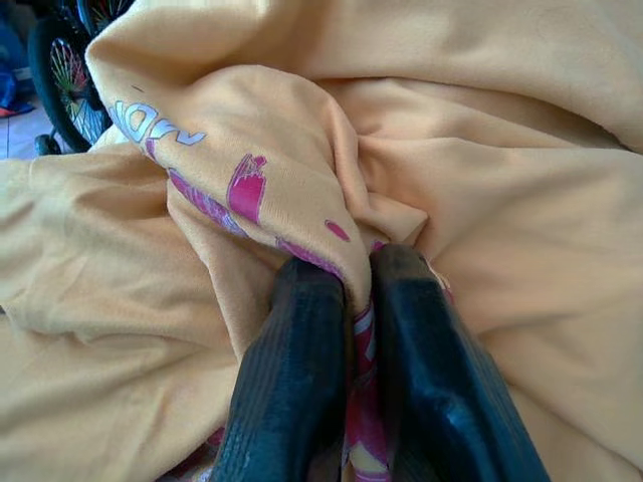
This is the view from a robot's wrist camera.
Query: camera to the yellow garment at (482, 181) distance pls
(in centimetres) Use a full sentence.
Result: The depth of the yellow garment at (482, 181) is 9.5 cm.
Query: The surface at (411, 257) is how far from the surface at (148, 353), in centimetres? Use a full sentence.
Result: The surface at (148, 353) and the surface at (411, 257) sit about 6.8 cm from each other.
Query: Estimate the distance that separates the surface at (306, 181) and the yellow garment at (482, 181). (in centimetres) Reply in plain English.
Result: Straight-line distance, the surface at (306, 181) to the yellow garment at (482, 181): 4.2 cm.
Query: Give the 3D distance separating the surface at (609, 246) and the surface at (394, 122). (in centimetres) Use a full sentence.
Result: The surface at (609, 246) and the surface at (394, 122) sit about 5.9 cm from each other.
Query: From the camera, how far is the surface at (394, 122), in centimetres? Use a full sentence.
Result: The distance between the camera and the surface at (394, 122) comes out to 10.7 cm.
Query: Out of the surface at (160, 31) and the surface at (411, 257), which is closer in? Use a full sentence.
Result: The surface at (160, 31) and the surface at (411, 257) differ in depth, and the closer of them is the surface at (411, 257).
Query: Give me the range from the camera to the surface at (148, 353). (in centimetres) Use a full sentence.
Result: The range from the camera to the surface at (148, 353) is 9.9 cm.
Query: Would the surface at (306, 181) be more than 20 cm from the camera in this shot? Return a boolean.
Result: False
